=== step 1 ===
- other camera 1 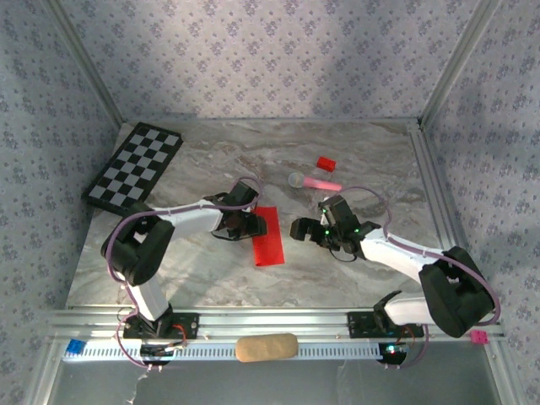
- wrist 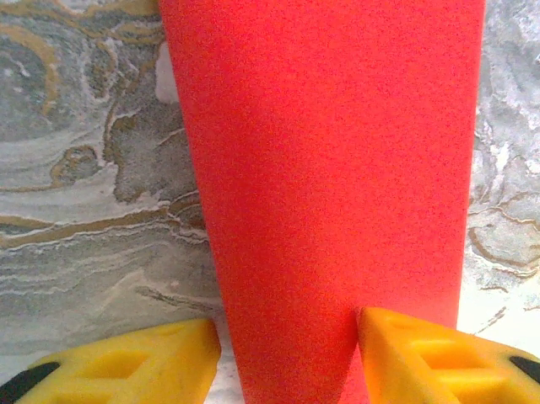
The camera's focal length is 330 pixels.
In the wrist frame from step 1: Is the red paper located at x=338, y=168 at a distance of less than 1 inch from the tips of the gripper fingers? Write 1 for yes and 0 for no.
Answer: 0
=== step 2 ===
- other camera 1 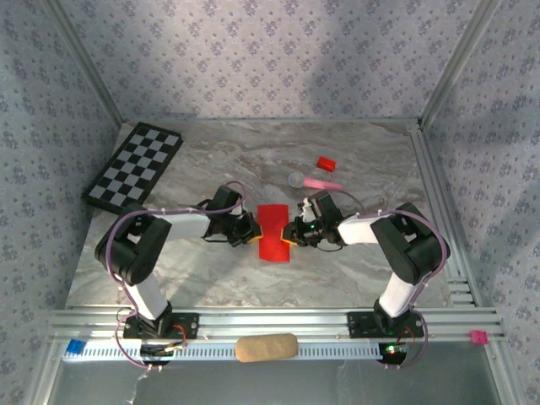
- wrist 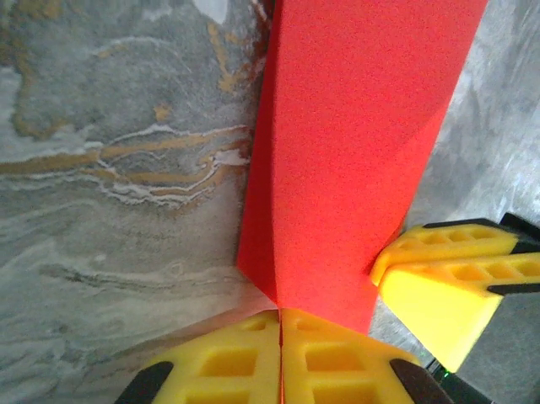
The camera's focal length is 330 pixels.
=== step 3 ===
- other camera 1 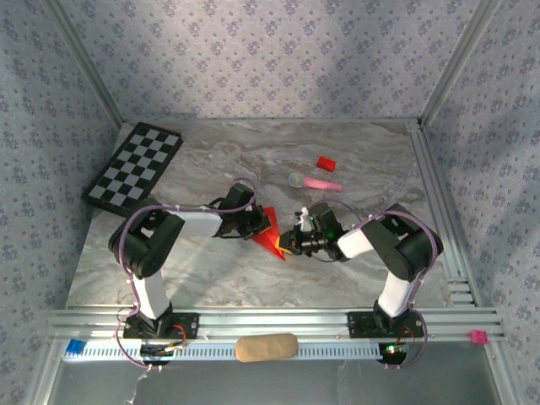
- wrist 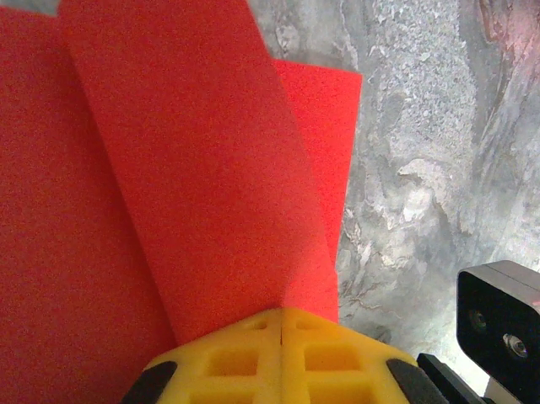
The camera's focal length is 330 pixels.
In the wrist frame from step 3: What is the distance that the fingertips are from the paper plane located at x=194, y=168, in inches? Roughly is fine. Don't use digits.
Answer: Two inches
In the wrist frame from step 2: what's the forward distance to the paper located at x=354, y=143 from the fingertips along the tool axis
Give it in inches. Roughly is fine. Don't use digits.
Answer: One inch
